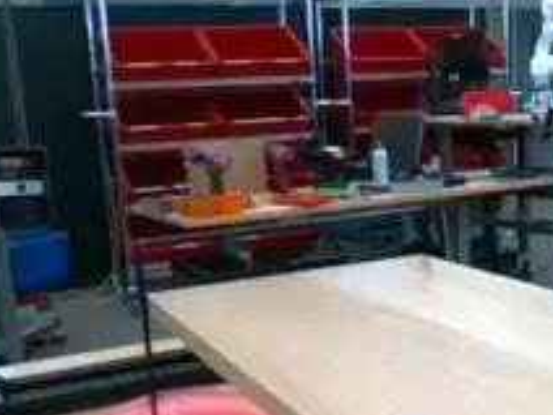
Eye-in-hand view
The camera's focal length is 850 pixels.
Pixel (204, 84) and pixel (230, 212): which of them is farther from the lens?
Pixel (204, 84).
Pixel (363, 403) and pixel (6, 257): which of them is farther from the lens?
Pixel (6, 257).
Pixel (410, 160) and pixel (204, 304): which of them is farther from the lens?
Pixel (410, 160).
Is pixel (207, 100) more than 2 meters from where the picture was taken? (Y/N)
Y.
